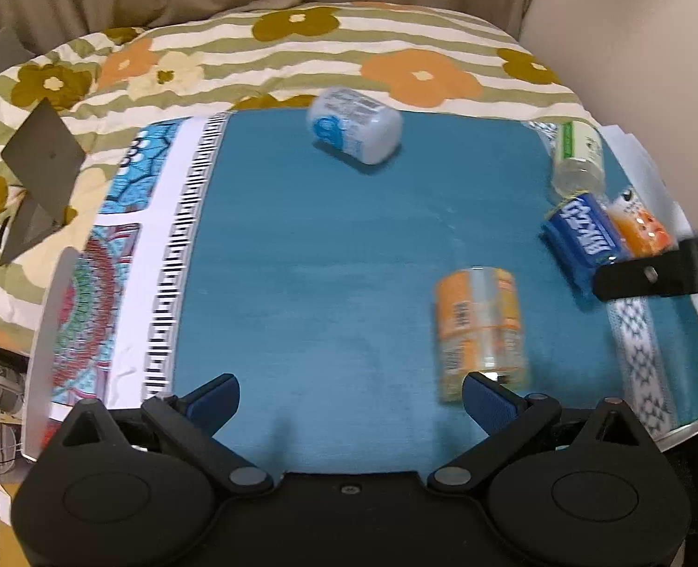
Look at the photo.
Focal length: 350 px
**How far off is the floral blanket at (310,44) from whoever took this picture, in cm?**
76.3 centimetres

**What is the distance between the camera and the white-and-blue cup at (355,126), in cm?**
28.4 centimetres

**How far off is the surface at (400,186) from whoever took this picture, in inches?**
12.5 inches

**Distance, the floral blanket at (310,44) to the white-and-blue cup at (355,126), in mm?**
702 millimetres

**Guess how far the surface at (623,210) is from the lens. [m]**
0.266 metres

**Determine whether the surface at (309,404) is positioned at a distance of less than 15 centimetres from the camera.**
No

